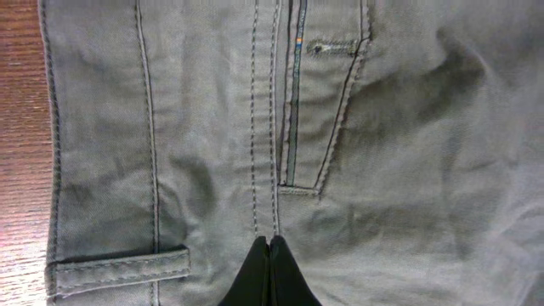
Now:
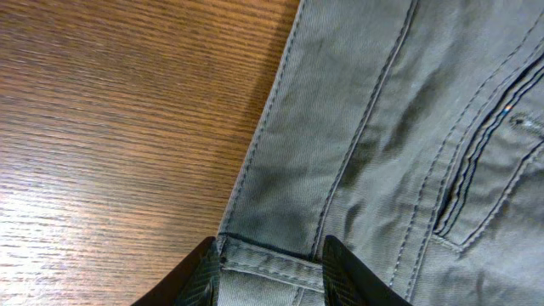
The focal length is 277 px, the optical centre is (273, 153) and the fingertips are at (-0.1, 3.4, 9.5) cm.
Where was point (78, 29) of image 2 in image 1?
out of view
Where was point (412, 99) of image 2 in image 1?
[181, 72]
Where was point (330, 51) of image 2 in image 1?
[85, 59]
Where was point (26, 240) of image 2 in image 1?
out of view
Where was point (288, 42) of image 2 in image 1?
[46, 66]
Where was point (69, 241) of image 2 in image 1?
out of view
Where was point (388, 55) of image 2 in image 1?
[138, 43]
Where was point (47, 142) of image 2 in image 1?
out of view
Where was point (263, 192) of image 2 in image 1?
[81, 208]
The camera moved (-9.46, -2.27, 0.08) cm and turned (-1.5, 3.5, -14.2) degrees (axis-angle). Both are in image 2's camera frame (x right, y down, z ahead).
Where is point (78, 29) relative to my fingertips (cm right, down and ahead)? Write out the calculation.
Same point in image 1: out of view, so can't triangulate
Depth by eye ≈ 9.6 cm
Right of the camera = (x − centre x) × depth ÷ focal length = (78 − 273) × 9.6 ÷ 277 = -6.8 cm
Down from the camera = (y − centre y) × depth ÷ focal length = (29 − 153) × 9.6 ÷ 277 = -4.3 cm
From the fingertips = (right, down, depth) − fingertips = (-6.8, -4.3, 9.6) − (-0.1, 3.4, 9.5) = (-6.7, -7.7, 0.1) cm
Between the fingers? no
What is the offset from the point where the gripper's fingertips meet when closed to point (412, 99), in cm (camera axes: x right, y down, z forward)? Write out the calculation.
Same point in image 1: (181, 72)
Lens distortion: small
Corrected for the turn = (181, 72) rotated by (1.5, -3.5, 14.2) degrees = (186, 40)
Disparity in x = 186 − 412 = -226 px
Pixels from centre = 186 − 273 = -87 px
Depth = (focal length × move right − pixels from centre × move ahead) ÷ disparity = (277 × (-9.46) − (-87) × 0.08) ÷ (-226) = (-2620.42 − (-6.96)) ÷ (-226) = -2613.46 ÷ (-226) = 11.6 cm
Right of the camera = (x − centre x) × depth ÷ focal length = (412 − 273) × 11.6 ÷ 277 = 5.8 cm
Down from the camera = (y − centre y) × depth ÷ focal length = (99 − 153) × 11.6 ÷ 277 = -2.3 cm
From the fingertips = (right, down, depth) − fingertips = (5.8, -2.3, 11.6) − (-0.1, 3.4, 9.5) = (5.9, -5.7, 2.1) cm
Between the fingers? no
